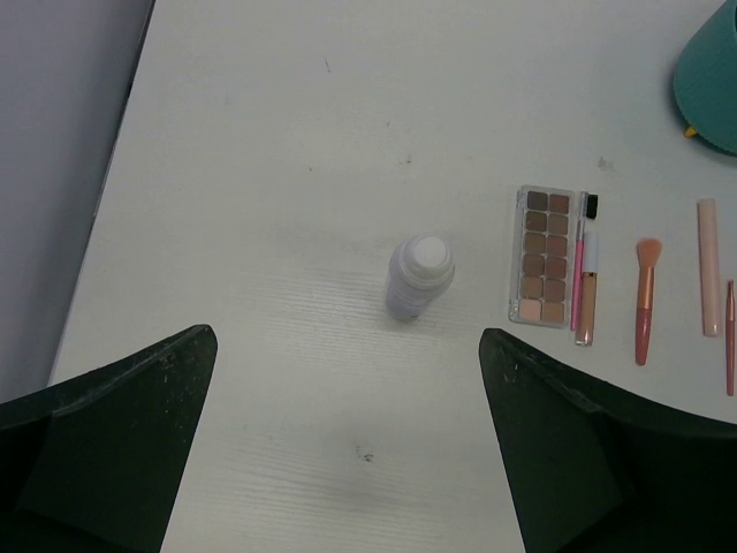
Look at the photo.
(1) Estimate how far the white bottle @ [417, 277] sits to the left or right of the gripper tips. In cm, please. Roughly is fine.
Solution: 4 cm right
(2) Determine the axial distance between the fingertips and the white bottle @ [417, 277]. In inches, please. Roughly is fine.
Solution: approximately 3 in
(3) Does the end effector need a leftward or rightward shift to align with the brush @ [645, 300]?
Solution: right
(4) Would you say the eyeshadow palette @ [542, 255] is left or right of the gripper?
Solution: right
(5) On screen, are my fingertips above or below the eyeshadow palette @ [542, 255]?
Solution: below
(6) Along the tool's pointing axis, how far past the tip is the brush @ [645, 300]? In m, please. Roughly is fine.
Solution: approximately 0.17 m
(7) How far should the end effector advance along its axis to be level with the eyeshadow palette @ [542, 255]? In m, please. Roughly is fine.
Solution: approximately 0.20 m
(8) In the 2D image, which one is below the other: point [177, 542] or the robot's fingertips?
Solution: point [177, 542]
